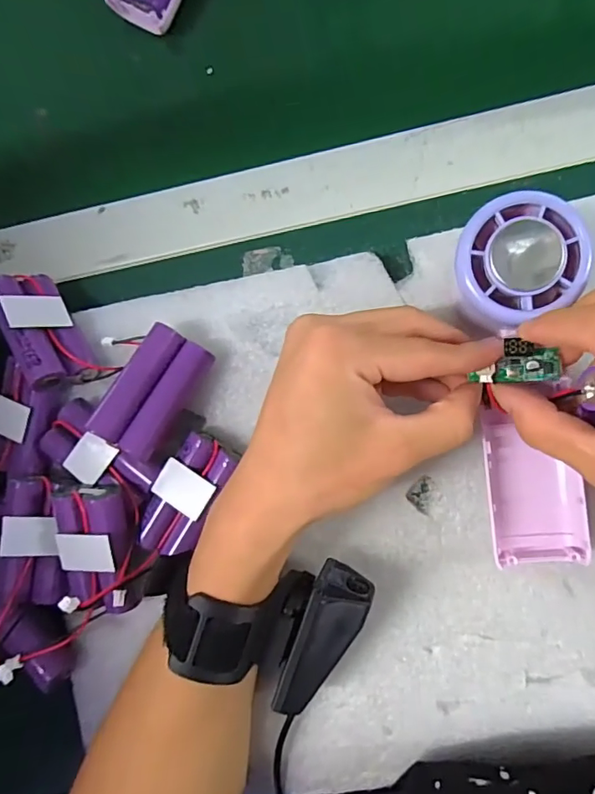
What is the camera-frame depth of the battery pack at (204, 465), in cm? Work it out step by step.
Edge pixels: (209, 434), (149, 552)
True size across the view ≈ 7.0 cm
Size in pixels = √((209 - 149)² + (552 - 434)²) = 132 px
Focal length ≈ 500 px
Distance = focal length · true size / size in pixels = 500 · 7.0 / 132 = 26.5 cm
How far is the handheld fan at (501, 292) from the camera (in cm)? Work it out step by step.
Edge pixels: (522, 191), (522, 562)
True size across the view ≈ 16.7 cm
Size in pixels = 562 - 191 = 371 px
Distance = focal length · true size / size in pixels = 500 · 16.7 / 371 = 22.5 cm
